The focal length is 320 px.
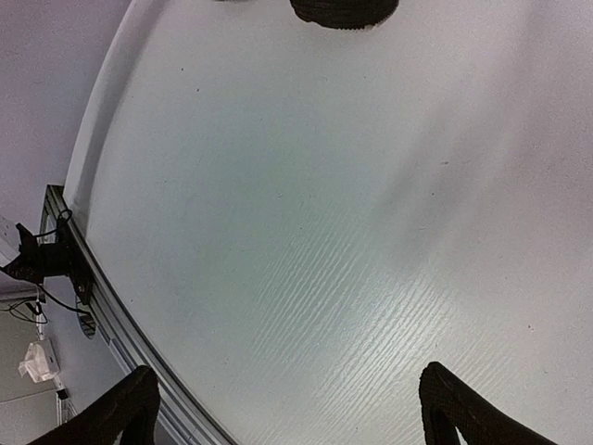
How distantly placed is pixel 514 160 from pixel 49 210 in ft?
2.68

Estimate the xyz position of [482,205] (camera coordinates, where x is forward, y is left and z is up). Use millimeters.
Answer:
(196, -135, 13)

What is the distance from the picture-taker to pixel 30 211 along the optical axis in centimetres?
56.7

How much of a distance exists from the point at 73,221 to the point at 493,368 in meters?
0.69

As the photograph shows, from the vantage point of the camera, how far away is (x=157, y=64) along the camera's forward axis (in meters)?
0.39

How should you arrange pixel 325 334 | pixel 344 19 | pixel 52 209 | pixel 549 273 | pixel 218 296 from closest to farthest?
pixel 549 273
pixel 344 19
pixel 325 334
pixel 218 296
pixel 52 209

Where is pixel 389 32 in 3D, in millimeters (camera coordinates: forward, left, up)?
(226, -83, 159)

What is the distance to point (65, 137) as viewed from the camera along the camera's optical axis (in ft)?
1.78

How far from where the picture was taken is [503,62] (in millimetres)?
180

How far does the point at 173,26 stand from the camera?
37.8cm

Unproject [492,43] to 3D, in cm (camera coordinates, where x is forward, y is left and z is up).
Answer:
(18.2, -15.4, 13.7)

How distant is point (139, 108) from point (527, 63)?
46.6 cm

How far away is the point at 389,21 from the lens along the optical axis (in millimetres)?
225

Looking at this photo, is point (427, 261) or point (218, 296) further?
point (218, 296)

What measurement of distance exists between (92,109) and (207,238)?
1.358ft

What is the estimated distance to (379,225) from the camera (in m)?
0.24

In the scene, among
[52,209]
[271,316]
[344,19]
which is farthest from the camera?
[52,209]

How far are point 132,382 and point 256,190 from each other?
235mm

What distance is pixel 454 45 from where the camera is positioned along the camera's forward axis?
199 mm

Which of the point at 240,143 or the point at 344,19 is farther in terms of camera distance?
the point at 240,143

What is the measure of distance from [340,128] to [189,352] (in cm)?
30.5

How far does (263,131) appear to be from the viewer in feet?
0.96

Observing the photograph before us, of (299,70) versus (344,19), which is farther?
(299,70)
